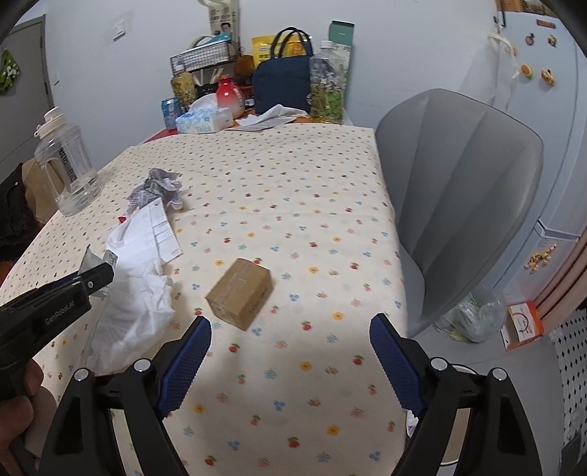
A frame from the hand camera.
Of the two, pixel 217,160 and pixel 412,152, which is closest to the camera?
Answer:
pixel 217,160
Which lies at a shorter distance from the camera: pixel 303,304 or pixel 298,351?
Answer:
pixel 298,351
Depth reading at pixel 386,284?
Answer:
about 0.196 meters
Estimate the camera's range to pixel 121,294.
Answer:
about 0.190 meters
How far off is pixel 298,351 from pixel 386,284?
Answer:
about 0.097 meters
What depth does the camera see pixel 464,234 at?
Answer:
about 0.412 meters
